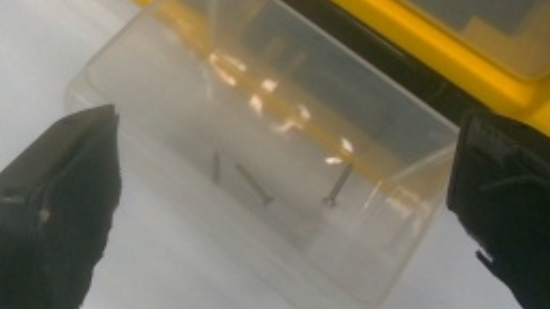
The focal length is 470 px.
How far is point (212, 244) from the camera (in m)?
0.24
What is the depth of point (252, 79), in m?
0.25
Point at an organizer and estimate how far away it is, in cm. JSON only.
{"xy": [280, 141], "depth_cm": 25.9}
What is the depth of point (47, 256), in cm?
6.6
